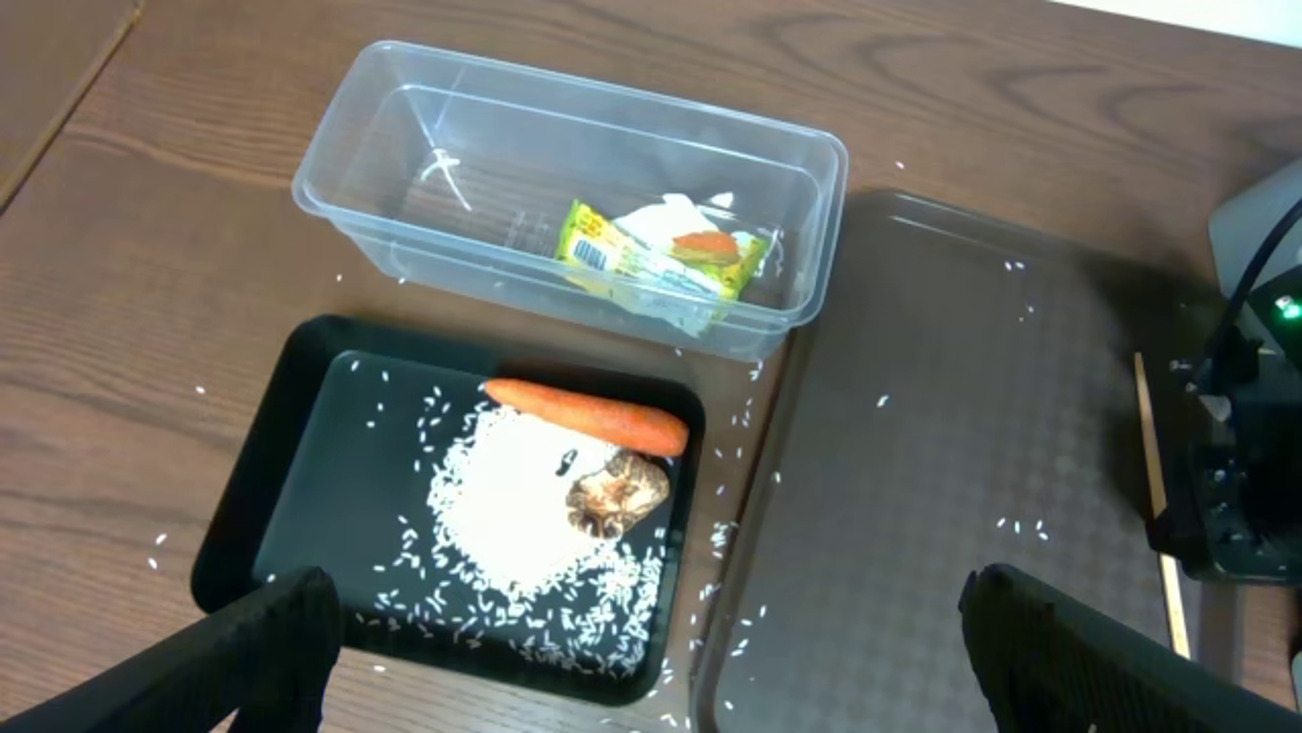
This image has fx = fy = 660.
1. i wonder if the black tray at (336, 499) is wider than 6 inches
yes
